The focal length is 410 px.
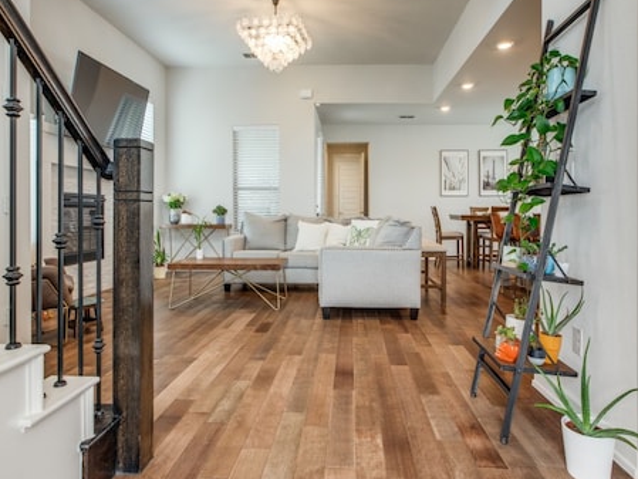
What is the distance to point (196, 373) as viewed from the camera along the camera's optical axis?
99.4 inches

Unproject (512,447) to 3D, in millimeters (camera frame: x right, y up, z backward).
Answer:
(785, -834, -1765)

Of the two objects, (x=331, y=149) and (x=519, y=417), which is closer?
(x=519, y=417)

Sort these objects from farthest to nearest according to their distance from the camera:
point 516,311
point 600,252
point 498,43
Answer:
point 498,43 → point 516,311 → point 600,252

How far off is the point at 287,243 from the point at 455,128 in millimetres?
4513

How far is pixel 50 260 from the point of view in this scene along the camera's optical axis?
142 inches

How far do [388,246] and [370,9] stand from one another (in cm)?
257

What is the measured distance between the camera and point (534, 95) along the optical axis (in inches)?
76.8

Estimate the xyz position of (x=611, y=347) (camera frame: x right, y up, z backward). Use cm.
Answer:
(115, -42, -167)

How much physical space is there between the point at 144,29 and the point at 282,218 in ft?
9.47

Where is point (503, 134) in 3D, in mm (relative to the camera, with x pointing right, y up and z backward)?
(3515, 2027, -7767)

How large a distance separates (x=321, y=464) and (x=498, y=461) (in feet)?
2.22

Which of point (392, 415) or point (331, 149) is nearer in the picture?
point (392, 415)

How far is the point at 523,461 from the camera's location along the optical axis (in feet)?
5.47

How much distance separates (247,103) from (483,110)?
396 cm

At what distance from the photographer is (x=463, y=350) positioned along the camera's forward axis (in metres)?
2.95

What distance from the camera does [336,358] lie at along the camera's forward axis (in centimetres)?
277

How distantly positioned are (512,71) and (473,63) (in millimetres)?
689

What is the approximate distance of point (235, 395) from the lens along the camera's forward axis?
2.21 meters

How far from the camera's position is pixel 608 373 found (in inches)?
66.5

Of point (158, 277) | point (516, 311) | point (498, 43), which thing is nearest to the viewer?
point (516, 311)

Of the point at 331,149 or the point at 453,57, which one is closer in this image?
the point at 453,57

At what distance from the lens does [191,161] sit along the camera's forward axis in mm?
6298
